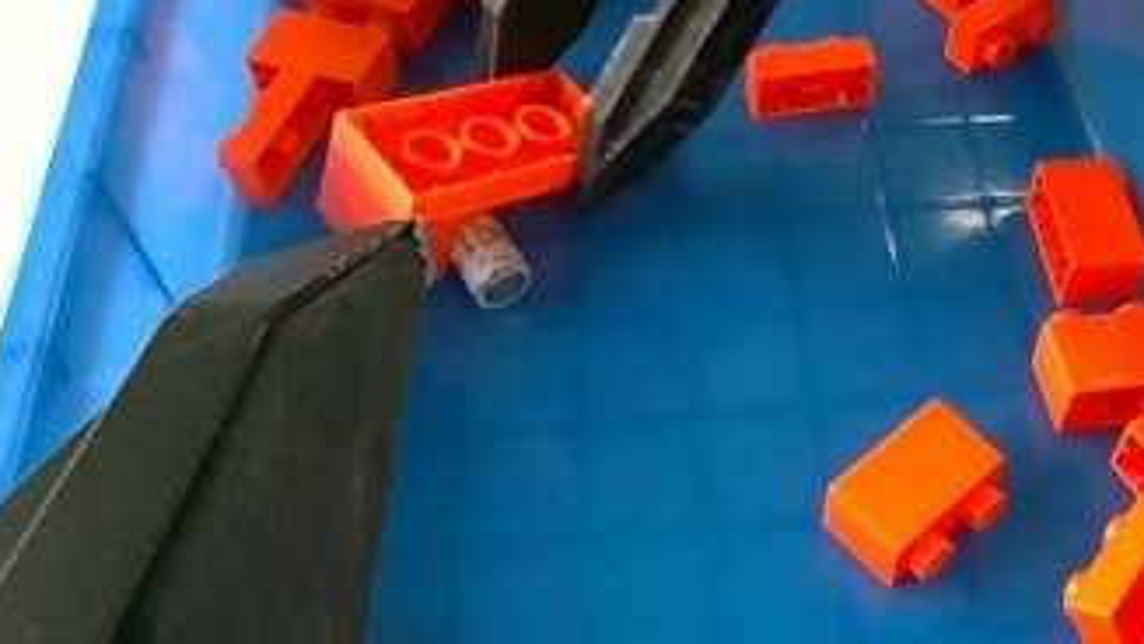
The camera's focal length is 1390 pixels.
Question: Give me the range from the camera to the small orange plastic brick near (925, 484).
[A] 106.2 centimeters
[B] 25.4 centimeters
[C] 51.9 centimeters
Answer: [B] 25.4 centimeters

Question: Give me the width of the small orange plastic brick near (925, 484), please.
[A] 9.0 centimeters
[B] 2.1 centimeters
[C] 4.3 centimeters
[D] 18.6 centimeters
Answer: [B] 2.1 centimeters

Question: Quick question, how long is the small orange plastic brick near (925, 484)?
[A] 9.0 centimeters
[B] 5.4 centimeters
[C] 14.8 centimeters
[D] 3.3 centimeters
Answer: [D] 3.3 centimeters

